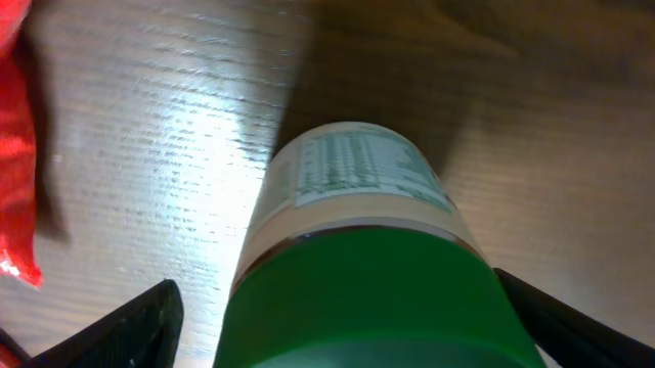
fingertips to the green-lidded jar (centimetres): 4.3
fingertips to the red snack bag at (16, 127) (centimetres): 11.1
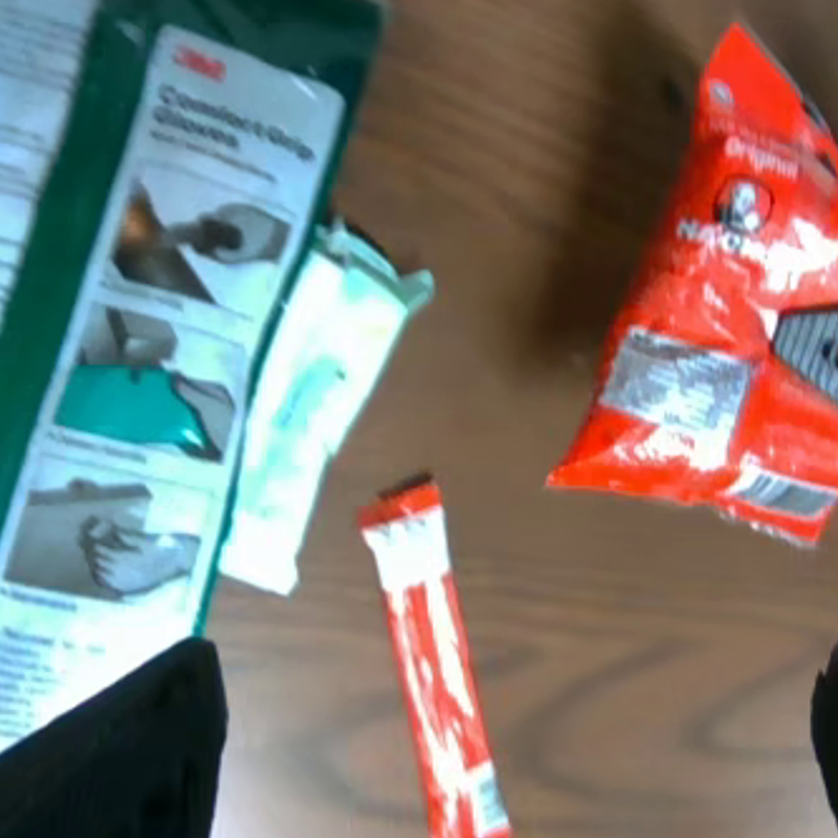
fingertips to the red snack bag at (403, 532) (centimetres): 22.8
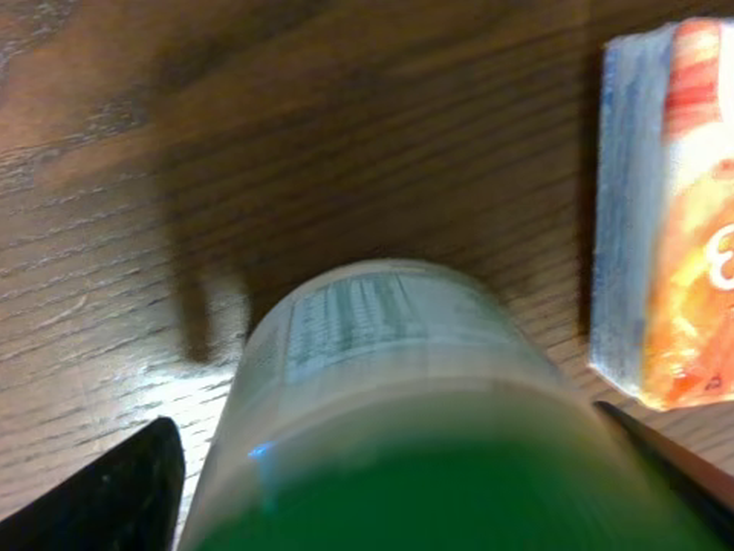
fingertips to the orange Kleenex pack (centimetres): 7.3
